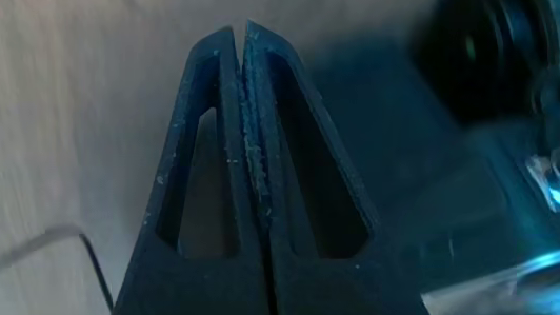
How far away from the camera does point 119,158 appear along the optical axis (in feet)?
2.07

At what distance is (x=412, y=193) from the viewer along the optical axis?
38.9cm

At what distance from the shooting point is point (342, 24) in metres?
0.56

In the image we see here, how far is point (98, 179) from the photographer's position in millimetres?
654

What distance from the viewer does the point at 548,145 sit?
400mm

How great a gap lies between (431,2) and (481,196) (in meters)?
0.24

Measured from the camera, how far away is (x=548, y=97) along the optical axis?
0.40m

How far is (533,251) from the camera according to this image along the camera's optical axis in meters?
0.37

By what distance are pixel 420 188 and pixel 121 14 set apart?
23.8 cm

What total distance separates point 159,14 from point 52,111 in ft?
0.44

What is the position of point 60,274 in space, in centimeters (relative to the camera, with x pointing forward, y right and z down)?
(81.3, -26.6, 14.2)

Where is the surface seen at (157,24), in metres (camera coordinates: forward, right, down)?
(0.494, -0.092, -0.098)

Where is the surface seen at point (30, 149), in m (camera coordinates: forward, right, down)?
(0.579, -0.221, -0.006)

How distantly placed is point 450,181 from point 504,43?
13.3 cm

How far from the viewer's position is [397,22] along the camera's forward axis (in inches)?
22.74

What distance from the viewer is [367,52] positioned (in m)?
0.52

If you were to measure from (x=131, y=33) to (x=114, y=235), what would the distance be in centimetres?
32.7
